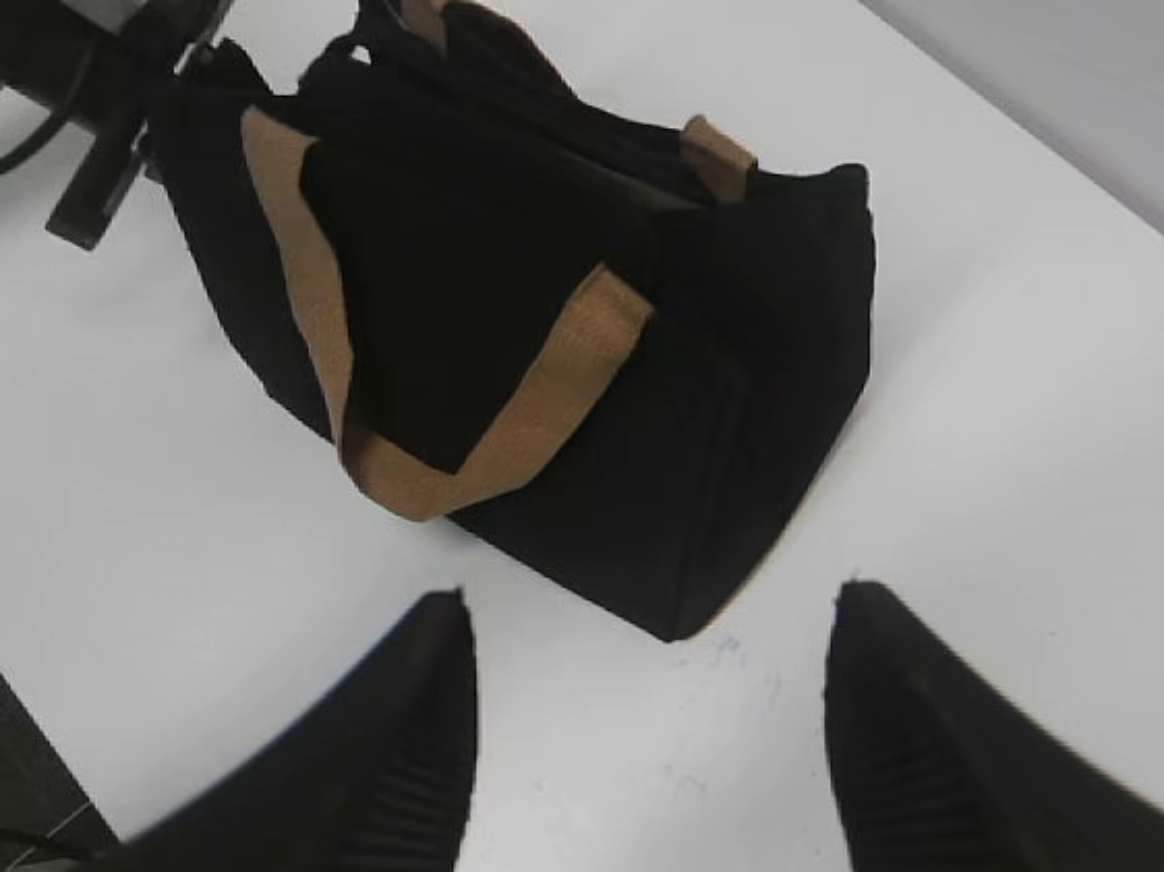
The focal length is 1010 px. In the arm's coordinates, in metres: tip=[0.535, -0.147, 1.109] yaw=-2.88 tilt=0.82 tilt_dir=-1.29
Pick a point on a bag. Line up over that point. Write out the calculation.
Bag: at (477, 249)
Spot straight below the gripper: (655, 822)
Gap right in the image ≈ -0.056 m
Gap up in the image ≈ 0.165 m
Image right, in the arm's axes = (cos(yaw), sin(yaw)) = (cos(-2.88), sin(-2.88)) = (-0.966, -0.259)
Image up, in the arm's axes = (-sin(yaw), cos(yaw)) = (0.259, -0.966)
Move = gap right × image right + gap up × image up = -0.056 × (-0.966, -0.259) + 0.165 × (0.259, -0.966) = (0.097, -0.145) m
New position = tip + move = (0.535, -0.147) + (0.097, -0.145) = (0.632, -0.292) m
Length of the move = √(0.097² + (-0.145)²) = 0.174 m
Already lined up (within 0.02 m)? 0.174 ≥ 0.02, so no
